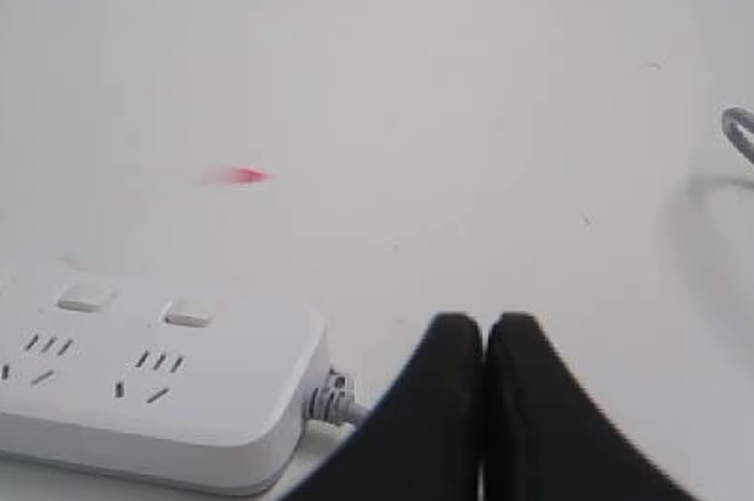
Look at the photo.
So is the power strip left of the fingers, or right of them?
left
Tell me how far the end effector's fingertips are from the switch @ x=89, y=296.
27.4 cm
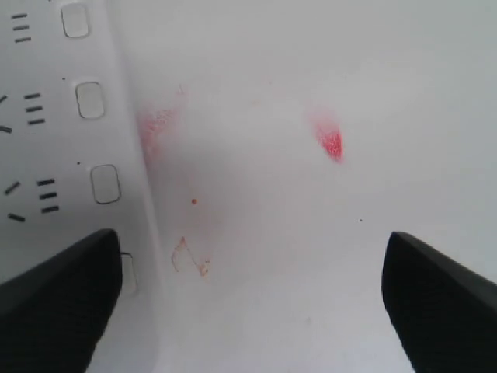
So is the switch @ x=106, y=188 left of the fingers, or right of them?
left
Tell me how far the end effector's fingertips are from the power strip.
10.7 cm
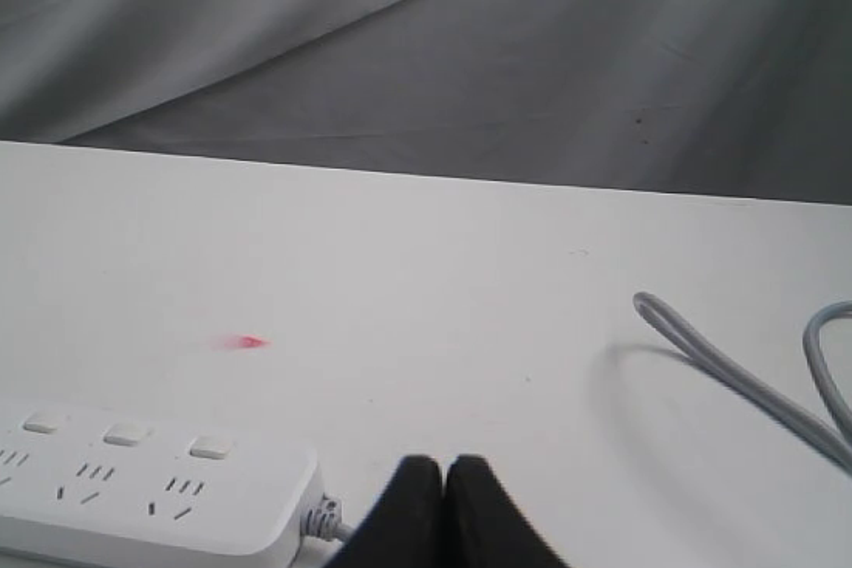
So is the power strip left of the fingers, or right of them?
left
Tell me how far the end effector's fingertips are from the switch @ x=209, y=446.
25.1 cm
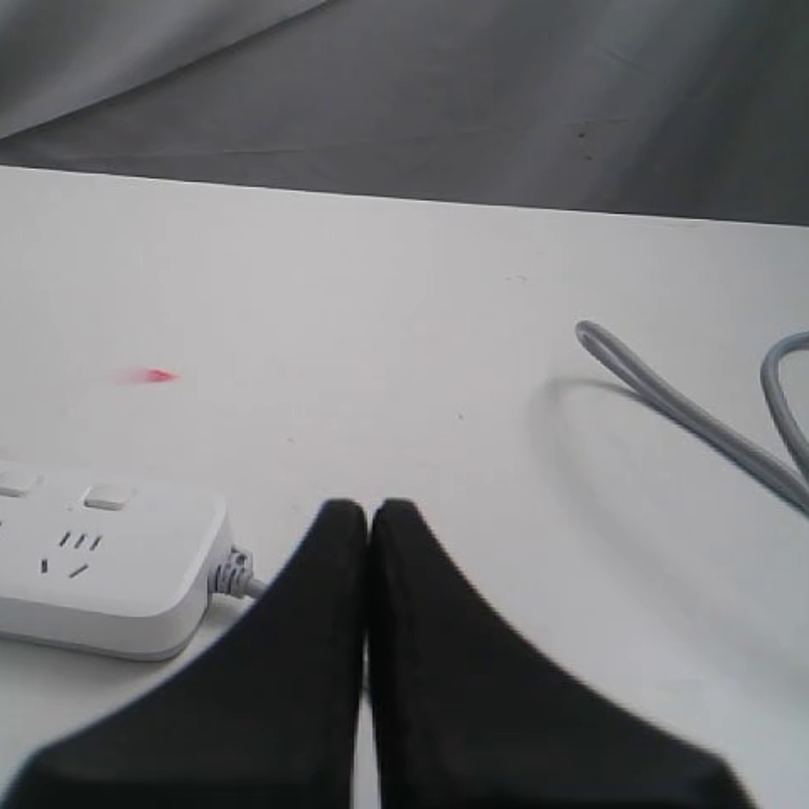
So is the switch @ x=16, y=481 left of the fingers, or right of them?
left
Tell me how far the end effector's fingertips are from the power strip.
23.1 cm
